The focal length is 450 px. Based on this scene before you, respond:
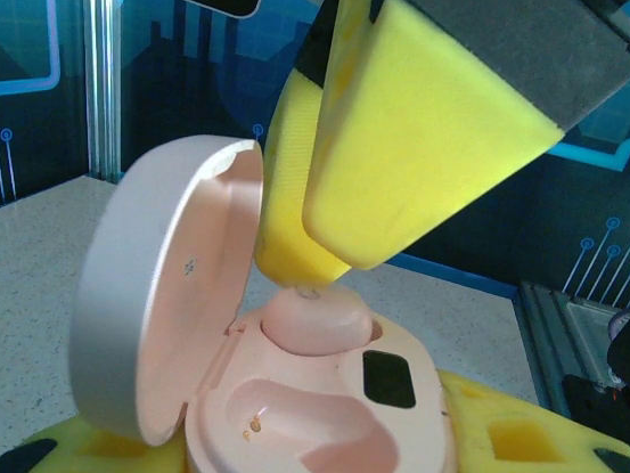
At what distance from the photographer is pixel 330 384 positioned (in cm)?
7.0

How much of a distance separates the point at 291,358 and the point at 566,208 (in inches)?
25.80

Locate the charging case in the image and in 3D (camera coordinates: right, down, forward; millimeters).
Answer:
(407, 447), at (12, 28, 59)

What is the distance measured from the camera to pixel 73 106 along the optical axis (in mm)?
700

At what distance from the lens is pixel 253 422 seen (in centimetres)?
6.7

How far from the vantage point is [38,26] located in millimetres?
599

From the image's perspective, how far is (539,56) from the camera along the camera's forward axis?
0.069 meters

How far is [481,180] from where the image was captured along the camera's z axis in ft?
0.222

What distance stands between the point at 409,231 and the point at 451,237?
2.102 feet

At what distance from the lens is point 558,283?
663 millimetres

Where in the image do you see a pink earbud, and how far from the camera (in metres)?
[318,323], 0.083 metres

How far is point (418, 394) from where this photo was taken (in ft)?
0.231

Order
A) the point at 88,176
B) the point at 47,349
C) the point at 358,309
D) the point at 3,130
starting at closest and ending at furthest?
the point at 358,309
the point at 47,349
the point at 3,130
the point at 88,176

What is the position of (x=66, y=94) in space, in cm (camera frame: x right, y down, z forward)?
(-38.4, -22.0, 68.0)

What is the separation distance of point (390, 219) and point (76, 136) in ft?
2.580

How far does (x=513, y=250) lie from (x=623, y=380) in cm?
33.1

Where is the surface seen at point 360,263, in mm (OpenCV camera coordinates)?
(8, 5, 75)

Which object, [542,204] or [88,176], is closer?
[542,204]

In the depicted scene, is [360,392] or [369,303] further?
[369,303]
